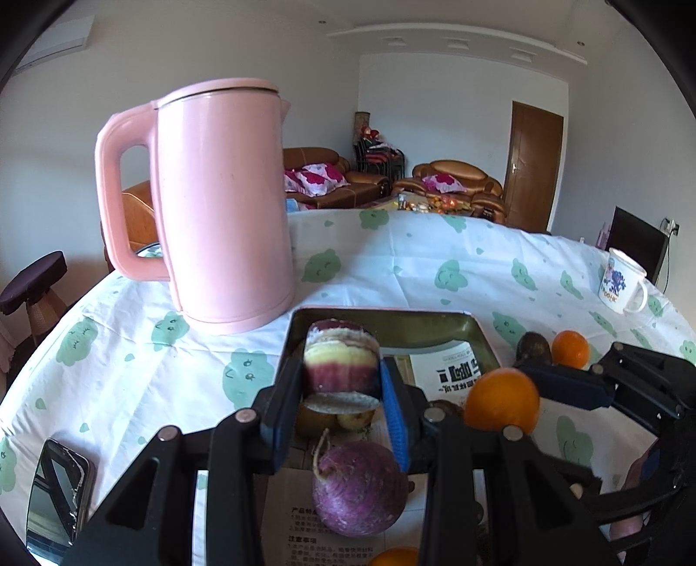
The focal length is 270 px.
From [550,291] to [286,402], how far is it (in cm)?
43.5

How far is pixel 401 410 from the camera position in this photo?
8.1cm

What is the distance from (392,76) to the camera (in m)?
3.23

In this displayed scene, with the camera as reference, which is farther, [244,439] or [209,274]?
[209,274]

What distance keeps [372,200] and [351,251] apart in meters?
2.89

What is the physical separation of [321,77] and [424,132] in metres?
1.82

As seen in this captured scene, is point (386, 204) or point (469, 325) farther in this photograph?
point (386, 204)

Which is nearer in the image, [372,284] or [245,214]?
[245,214]

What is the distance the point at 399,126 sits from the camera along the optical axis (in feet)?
11.97

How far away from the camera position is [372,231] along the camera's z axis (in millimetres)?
368

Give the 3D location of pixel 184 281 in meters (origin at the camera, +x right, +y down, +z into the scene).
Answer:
(-0.146, -0.016, 0.217)

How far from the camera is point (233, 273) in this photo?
22.2cm

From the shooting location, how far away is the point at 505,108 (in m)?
2.66

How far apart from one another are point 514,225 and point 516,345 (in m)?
4.33

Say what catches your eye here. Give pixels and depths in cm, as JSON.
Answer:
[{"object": "cut purple root", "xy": [340, 362], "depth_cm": 10.7}]

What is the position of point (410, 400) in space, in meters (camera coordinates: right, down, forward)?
(0.024, 0.036, 0.085)

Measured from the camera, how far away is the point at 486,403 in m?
0.09

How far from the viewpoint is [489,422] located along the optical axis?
0.280 ft
